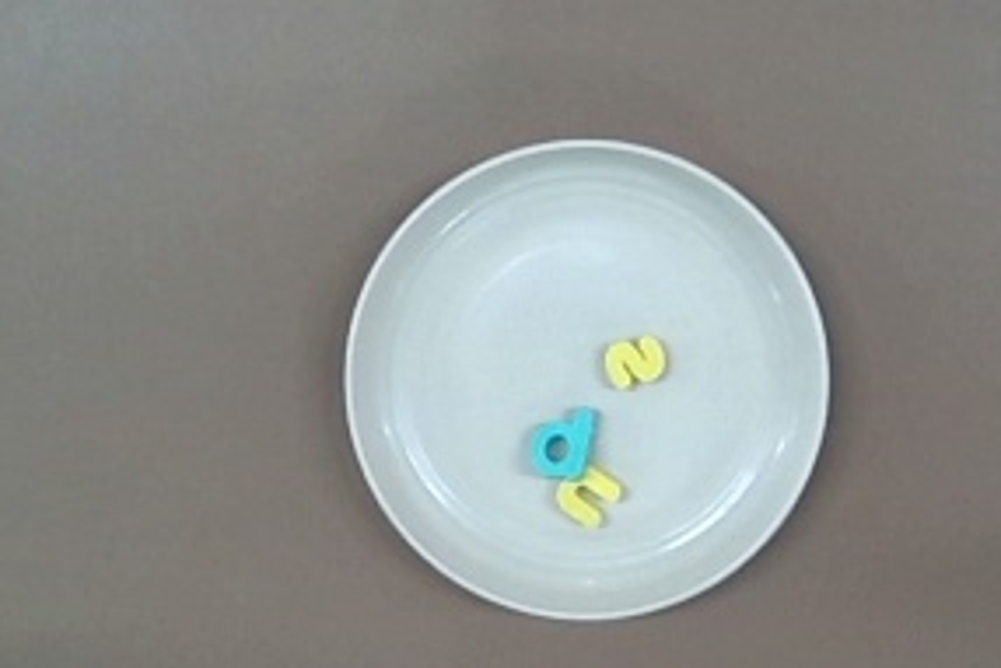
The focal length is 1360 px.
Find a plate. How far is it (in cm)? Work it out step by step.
Position in the image: (561, 253)
Opposite edges: (348, 379), (827, 379)
Size in pixels = 827 - 348 = 479 px
Physical size ≈ 19.7 cm
Distance from the camera = focal length · physical size / size in pixels = 1360 · 19.7 / 479 = 55.9 cm
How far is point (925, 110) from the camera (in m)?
0.555
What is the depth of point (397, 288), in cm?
55.7
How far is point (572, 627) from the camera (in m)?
0.599
